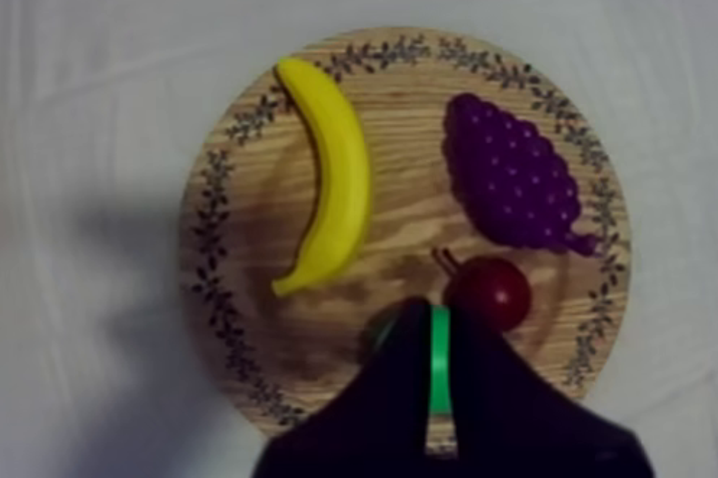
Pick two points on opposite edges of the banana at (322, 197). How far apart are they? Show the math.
Actual size ~ 13.8 cm
Endpoints: (321, 281), (325, 73)
Apparent size = sqrt((325 - 321)**2 + (281 - 73)**2) = 208 px
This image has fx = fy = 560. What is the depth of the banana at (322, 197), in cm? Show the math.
Distance from the camera = focal length * actual size / apparent size = 560 * 13.8 / 208 = 37.2 cm
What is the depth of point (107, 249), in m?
0.354
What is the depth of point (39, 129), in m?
0.352
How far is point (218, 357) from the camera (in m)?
0.350
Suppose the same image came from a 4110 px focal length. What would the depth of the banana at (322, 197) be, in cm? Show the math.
Distance from the camera = focal length * actual size / apparent size = 4110 * 13.8 / 208 = 272.7 cm
